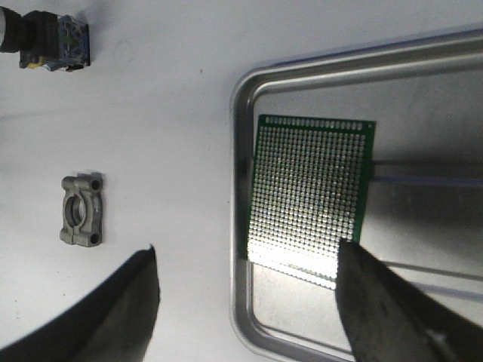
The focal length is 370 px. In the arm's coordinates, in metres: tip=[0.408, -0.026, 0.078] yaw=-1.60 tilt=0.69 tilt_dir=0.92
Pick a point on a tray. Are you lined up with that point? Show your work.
Tray: pixel (418, 87)
Spot straight below the gripper: (331, 241)
Error right in the picture ≈ 0.039 m
Error up in the picture ≈ 0.066 m
Picture right, in the arm's axes = (cos(yaw), sin(yaw)) = (cos(-1.60), sin(-1.60)) = (-0.029, -1.000)
Picture up, in the arm's axes = (-sin(yaw), cos(yaw)) = (1.000, -0.029)
Move = error right × picture right + error up × picture up = 0.039 × (-0.029, -1.000) + 0.066 × (1.000, -0.029) = (0.065, -0.041) m
Goal = tip + move = (0.408, -0.026) + (0.065, -0.041) = (0.473, -0.067) m
Length of the move = √(0.065² + (-0.041)²) = 0.077 m
Lined up (within 0.02 m)? 0.077 ≥ 0.02, so no
